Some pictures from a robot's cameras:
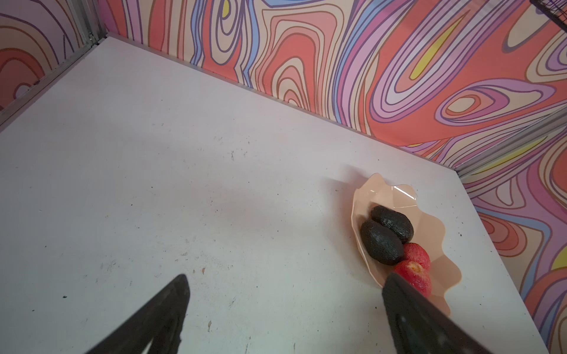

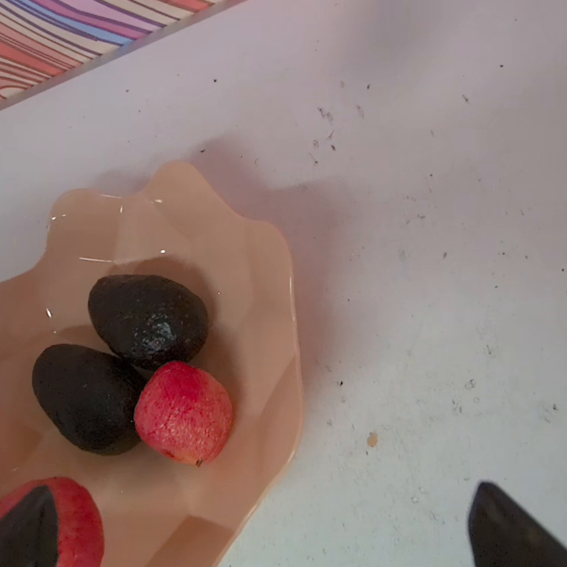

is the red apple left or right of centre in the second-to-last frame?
Right
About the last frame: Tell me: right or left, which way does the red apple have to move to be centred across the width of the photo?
Right
